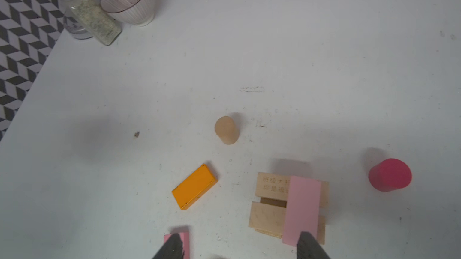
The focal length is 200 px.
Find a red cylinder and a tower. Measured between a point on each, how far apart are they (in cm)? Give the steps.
Red cylinder: at (390, 174), depth ≈ 20.5 cm
Tower: at (269, 191), depth ≈ 21.3 cm
Difference in the image plane ≈ 12.3 cm
Depth difference = 21.3 - 20.5 = 0.8 cm
Total distance = sqrt(difference in the image plane^2 + depth difference^2) = sqrt(12.3^2 + 0.8^2) = 12.3 cm
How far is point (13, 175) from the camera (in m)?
0.38
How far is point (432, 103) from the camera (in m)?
0.24
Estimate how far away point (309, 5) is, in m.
0.35
